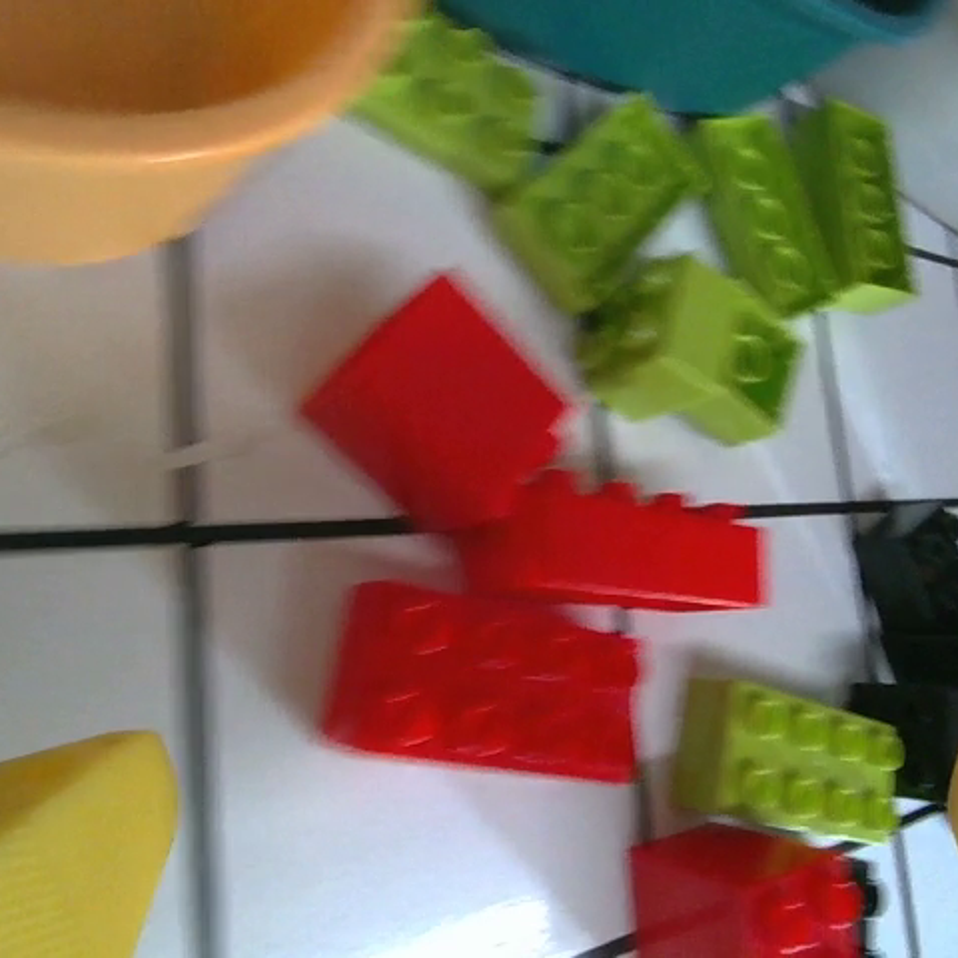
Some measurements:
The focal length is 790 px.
If I drag the lime brick at (x=793, y=757) straight away from the red bricks at (x=483, y=679), which way does it move in the image, left or right? right
Were the red bricks at (x=483, y=679) swapped with the lime brick at (x=793, y=757), would the red bricks at (x=483, y=679) move toward the left side of the frame? no
Starting from the middle of the photo, should the arm slide right or left to touch the orange-yellow tray at (x=94, y=120)? left
